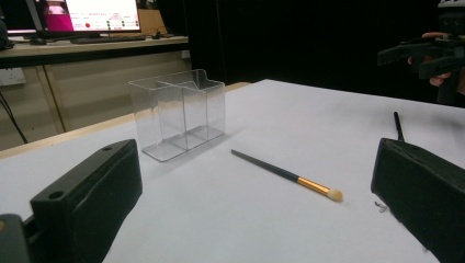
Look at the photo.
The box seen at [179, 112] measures 0.13 m across.
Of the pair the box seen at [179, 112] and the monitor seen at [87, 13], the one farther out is the monitor.
